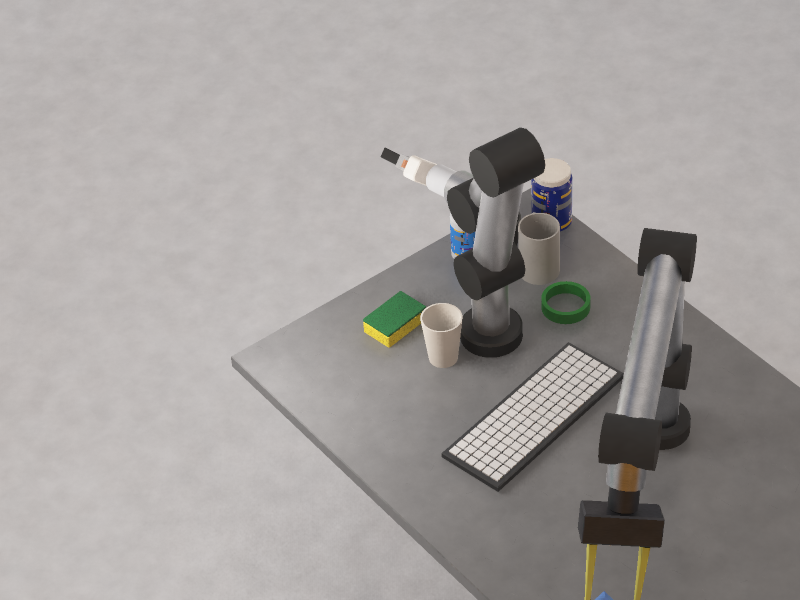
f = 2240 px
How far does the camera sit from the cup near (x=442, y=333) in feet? About 13.3ft from the camera.
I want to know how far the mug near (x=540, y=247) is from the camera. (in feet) That's 13.8ft.
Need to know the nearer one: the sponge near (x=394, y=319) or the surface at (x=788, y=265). The nearer one is the sponge near (x=394, y=319).
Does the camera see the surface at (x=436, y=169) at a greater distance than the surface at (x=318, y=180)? No
